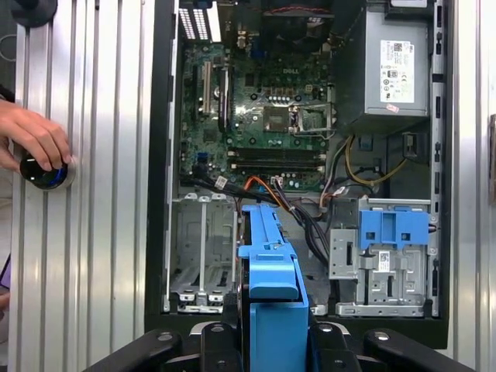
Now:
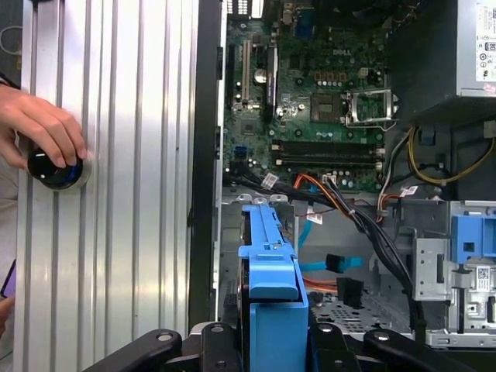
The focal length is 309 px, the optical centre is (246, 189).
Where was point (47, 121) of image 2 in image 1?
[37, 131]
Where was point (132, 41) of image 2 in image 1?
[111, 61]
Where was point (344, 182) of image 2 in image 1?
[291, 183]
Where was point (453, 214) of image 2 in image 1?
[360, 209]
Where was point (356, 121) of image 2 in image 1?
[301, 130]
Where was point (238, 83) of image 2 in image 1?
[200, 98]
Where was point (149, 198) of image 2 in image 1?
[125, 197]
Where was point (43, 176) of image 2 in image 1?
[32, 178]
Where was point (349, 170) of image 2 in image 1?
[296, 173]
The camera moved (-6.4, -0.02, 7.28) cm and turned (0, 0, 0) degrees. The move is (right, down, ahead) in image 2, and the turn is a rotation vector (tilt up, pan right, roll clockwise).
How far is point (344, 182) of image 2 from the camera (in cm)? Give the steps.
In image 1: (291, 183)
Lens distortion: small
With the camera's turn undone = (291, 183) rotated by (0, 0, 0) degrees = (291, 183)
Parallax in x = 291 - 344 = -53 px
Pixels from centre = 291 - 246 = 45 px
Depth = (focal length * move right - pixels from centre * move ahead) / parallax = (309 * (-6.4) - 45 * 7.28) / (-53) = (-1977.6 - 327.6) / (-53) = -2305.2 / (-53) = 43.5 cm
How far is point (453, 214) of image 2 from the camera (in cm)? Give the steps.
In image 1: (360, 209)
Lens distortion: small
With the camera's turn undone = (360, 209) rotated by (0, 0, 0) degrees = (360, 209)
Parallax in x = 360 - 453 = -93 px
Pixels from centre = 360 - 246 = 114 px
Depth = (focal length * move right - pixels from centre * move ahead) / parallax = (309 * (-6.4) - 114 * 7.28) / (-93) = (-1977.6 - 829.92) / (-93) = -2807.52 / (-93) = 30.2 cm
